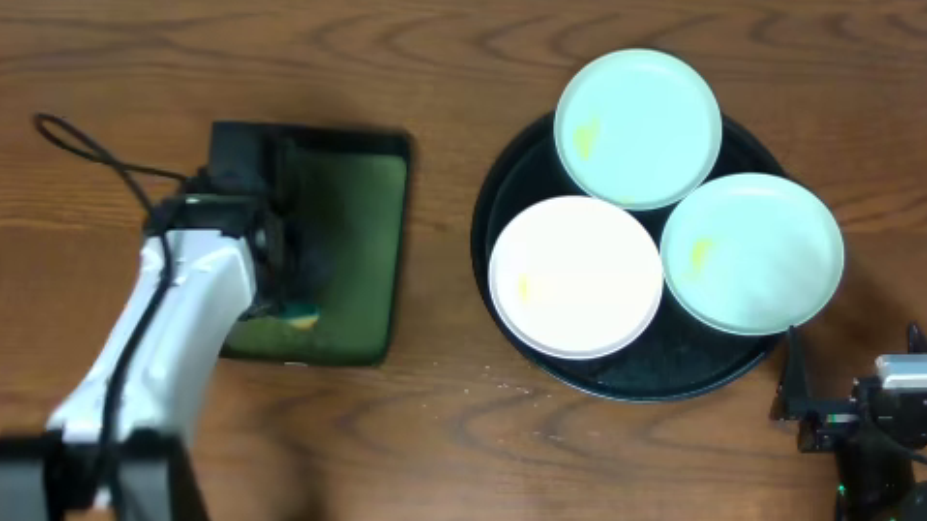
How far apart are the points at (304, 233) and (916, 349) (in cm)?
53.5
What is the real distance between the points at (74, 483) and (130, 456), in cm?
5.0
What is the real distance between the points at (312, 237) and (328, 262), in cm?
2.6
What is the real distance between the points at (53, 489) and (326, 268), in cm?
35.0
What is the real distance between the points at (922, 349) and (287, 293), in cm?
53.6
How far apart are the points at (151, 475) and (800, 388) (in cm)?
49.8
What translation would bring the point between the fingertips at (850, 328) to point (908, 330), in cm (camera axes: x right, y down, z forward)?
4.7, 0.1, -0.6
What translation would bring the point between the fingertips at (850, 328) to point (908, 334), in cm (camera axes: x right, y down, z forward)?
4.7, 0.5, -0.5
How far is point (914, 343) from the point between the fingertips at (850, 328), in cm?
5.1
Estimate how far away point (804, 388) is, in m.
0.71
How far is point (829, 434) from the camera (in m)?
0.70
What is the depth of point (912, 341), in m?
0.75
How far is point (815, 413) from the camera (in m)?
0.69
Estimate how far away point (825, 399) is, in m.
0.70
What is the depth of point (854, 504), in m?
0.69
